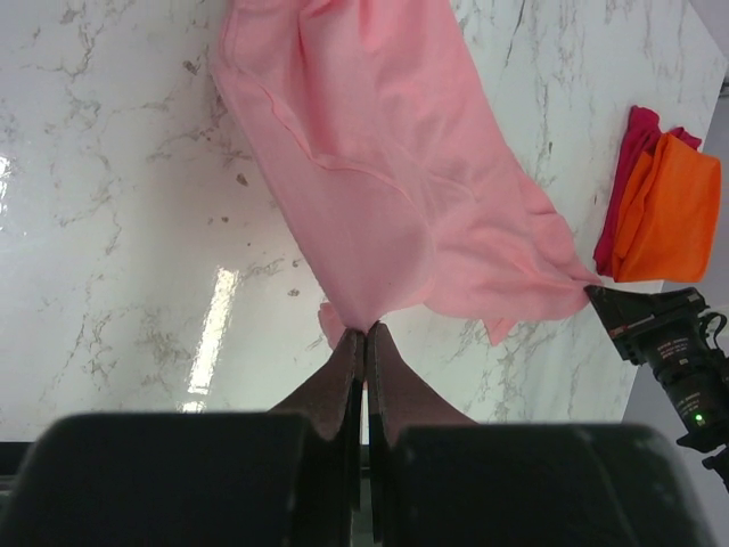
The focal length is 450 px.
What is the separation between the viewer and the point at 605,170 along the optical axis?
0.619 meters

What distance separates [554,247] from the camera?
0.538 meters

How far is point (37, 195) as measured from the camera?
279 mm

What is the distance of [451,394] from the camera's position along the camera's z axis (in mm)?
525

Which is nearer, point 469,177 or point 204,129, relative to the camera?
point 204,129

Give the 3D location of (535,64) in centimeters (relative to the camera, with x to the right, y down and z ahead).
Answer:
(18.9, -24.2, 50.7)

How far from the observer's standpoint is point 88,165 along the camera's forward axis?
0.291m

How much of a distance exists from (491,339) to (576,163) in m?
0.258

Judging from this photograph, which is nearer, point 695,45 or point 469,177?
point 469,177

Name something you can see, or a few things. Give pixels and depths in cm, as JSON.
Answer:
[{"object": "magenta t-shirt", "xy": [629, 171], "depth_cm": 61.3}]

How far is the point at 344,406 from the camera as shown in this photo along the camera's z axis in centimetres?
7.9

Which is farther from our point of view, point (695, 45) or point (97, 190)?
point (695, 45)

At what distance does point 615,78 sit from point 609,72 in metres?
0.017

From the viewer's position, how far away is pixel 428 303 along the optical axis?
1.537ft

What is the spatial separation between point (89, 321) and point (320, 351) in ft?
0.617

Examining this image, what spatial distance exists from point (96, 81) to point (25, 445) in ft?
0.812

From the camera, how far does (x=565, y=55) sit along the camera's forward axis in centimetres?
53.1

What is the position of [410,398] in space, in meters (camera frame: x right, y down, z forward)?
(0.007, 0.023, 0.083)
